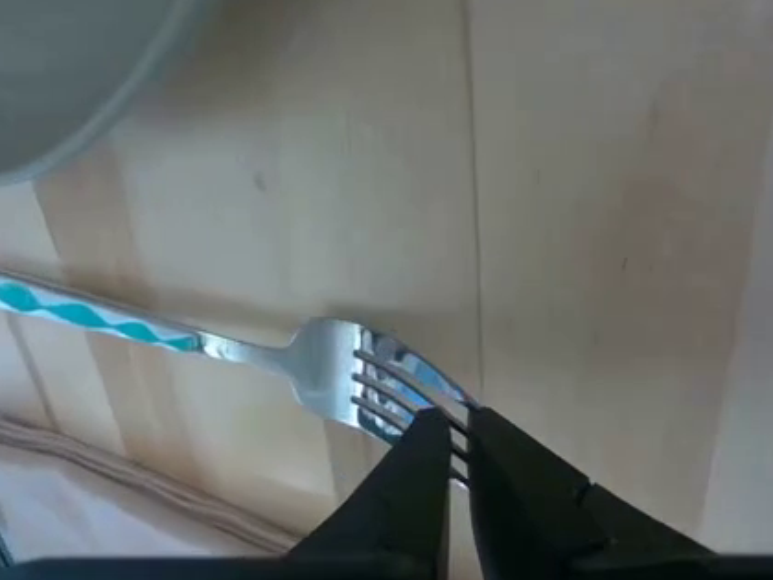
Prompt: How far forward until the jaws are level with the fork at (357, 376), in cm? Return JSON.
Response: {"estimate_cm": 2.7}

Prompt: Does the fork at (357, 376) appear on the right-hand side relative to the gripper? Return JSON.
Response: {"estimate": false}

